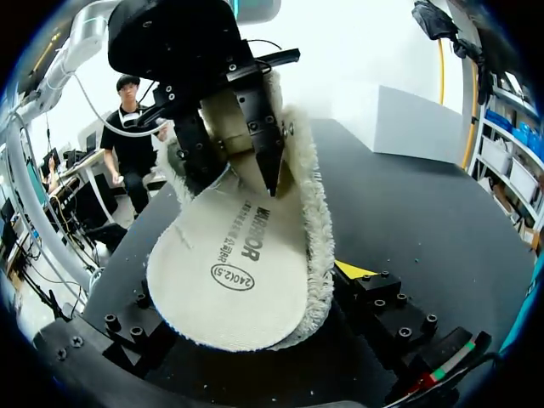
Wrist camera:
### the spot at column 376, row 89 or the spot at column 412, row 245 nearer to camera
Reply in plain English.
Comparing the spot at column 376, row 89 and the spot at column 412, row 245, the smaller distance from the camera belongs to the spot at column 412, row 245.

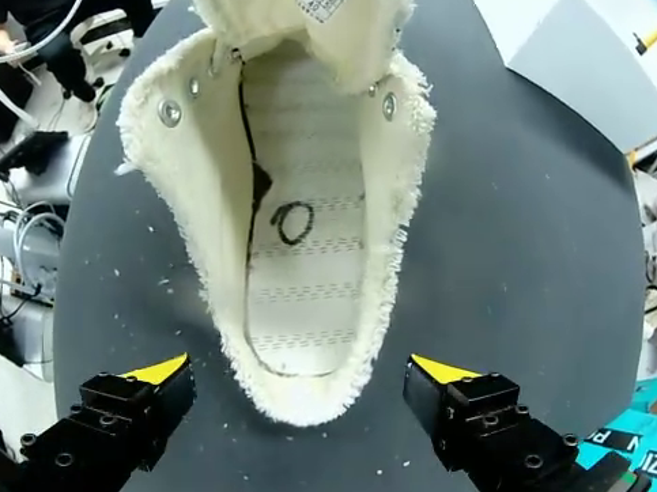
### the spot at column 450, row 301 or the spot at column 347, row 336 nearer to camera
Reply in plain English.
Comparing the spot at column 450, row 301 and the spot at column 347, row 336, the smaller distance from the camera belongs to the spot at column 347, row 336.

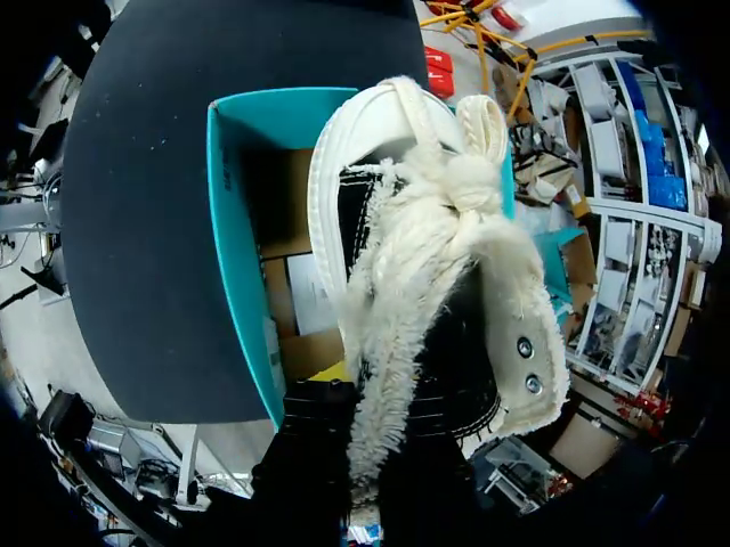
### the spot at column 277, row 312 or the spot at column 205, row 215 nearer to camera
Reply in plain English.
Comparing the spot at column 277, row 312 and the spot at column 205, row 215, the smaller distance from the camera belongs to the spot at column 205, row 215.

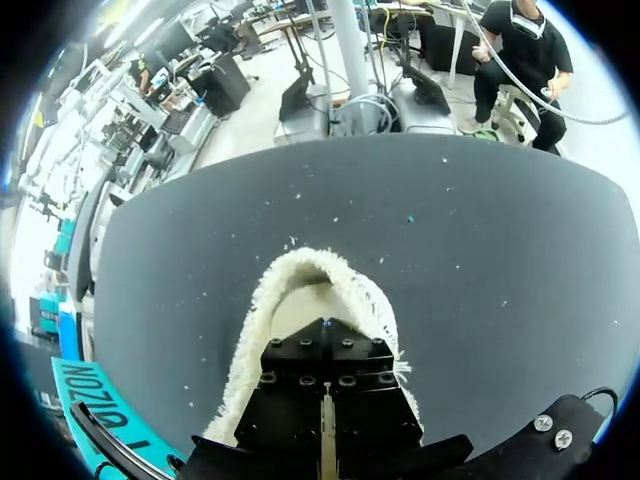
### the spot at column 159, row 174 or the spot at column 419, row 287 nearer to camera
Reply in plain English.
Comparing the spot at column 159, row 174 and the spot at column 419, row 287, the smaller distance from the camera belongs to the spot at column 419, row 287.

